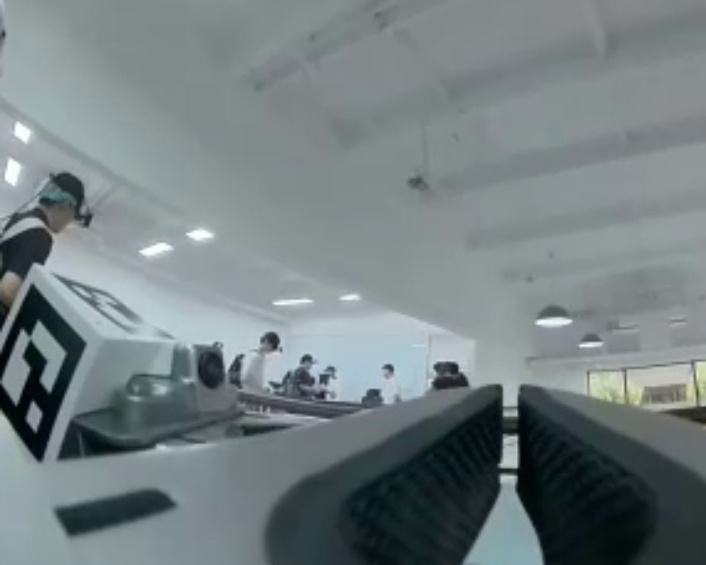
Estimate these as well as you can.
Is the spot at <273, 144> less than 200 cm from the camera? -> Nope.
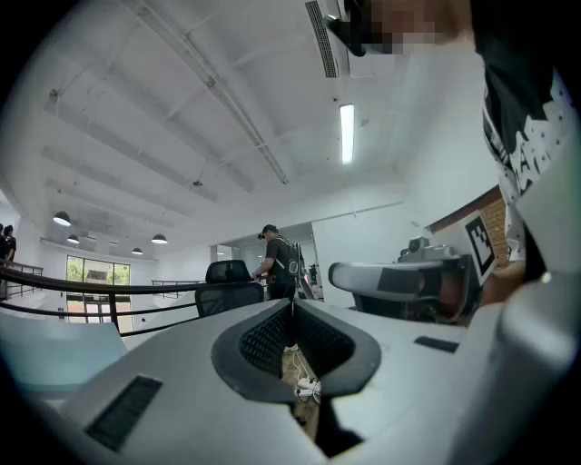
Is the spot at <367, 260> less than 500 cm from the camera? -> Yep.
